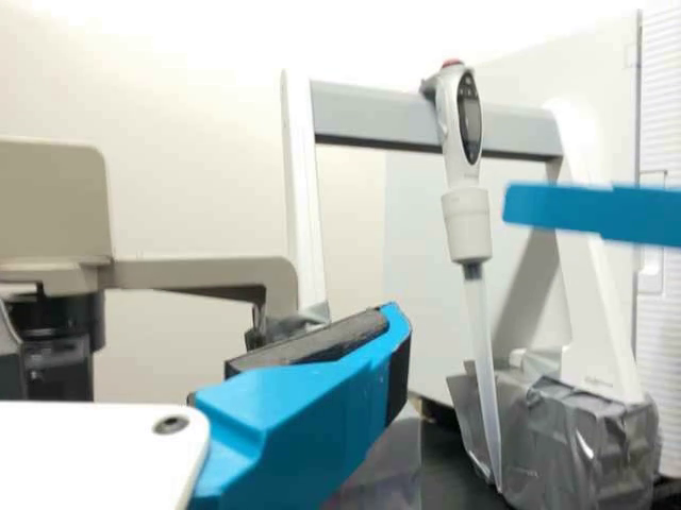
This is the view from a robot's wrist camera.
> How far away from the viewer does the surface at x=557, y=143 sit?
Approximately 0.447 metres.
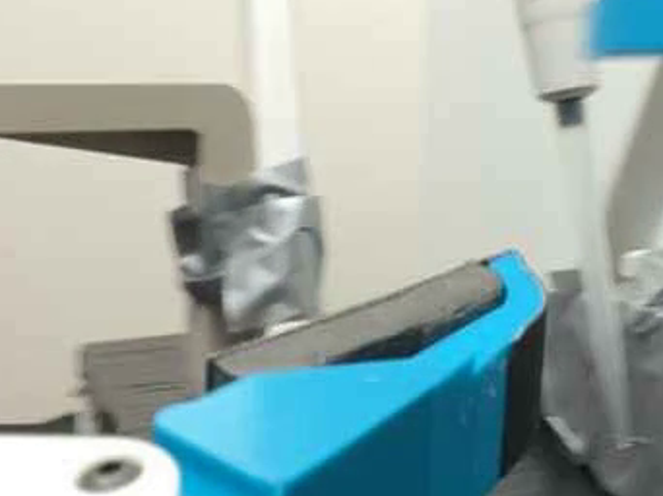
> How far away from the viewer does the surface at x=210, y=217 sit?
Approximately 0.359 metres.
